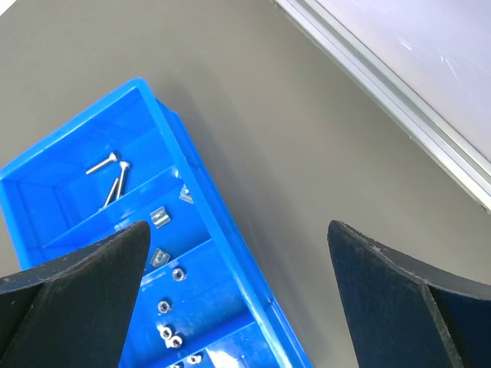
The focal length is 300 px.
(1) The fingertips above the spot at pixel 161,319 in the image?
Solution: yes
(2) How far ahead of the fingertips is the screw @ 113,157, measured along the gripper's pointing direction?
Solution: about 185 millimeters
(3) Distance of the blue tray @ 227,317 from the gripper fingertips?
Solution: about 214 millimeters
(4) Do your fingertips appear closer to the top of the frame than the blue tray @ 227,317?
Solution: yes
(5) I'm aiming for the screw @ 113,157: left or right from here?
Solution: left
